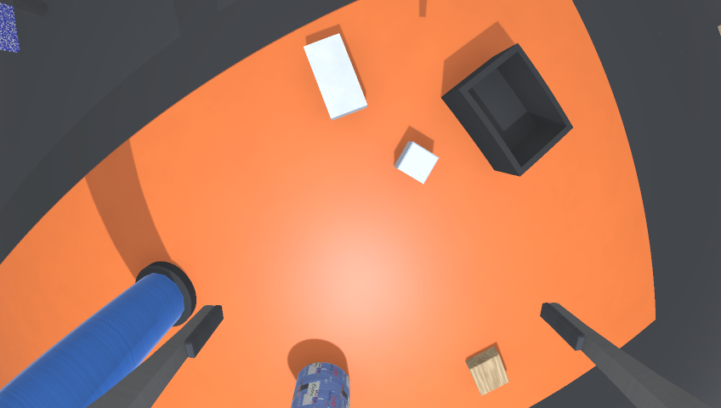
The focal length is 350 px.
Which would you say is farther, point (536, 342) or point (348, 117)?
point (536, 342)

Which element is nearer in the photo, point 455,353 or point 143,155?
point 143,155

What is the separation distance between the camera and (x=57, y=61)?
3.876 ft

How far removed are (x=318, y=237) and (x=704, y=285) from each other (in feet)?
9.00

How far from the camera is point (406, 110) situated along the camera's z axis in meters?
0.38

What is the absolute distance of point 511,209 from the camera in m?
0.40

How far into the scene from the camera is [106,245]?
0.40 metres

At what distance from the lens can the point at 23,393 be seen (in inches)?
5.10

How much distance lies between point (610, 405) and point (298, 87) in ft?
8.73

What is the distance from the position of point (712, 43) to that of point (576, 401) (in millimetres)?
2476

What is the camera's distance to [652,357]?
1.60 m

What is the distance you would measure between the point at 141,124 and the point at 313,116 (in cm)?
128.6

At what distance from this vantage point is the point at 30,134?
124.1 cm

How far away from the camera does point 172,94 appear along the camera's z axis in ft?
4.10

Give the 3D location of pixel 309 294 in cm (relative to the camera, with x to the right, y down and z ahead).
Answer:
(-6.3, 11.2, 41.5)

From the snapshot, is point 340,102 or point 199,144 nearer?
point 340,102

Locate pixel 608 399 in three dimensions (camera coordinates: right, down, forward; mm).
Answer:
(1657, 1310, 1639)
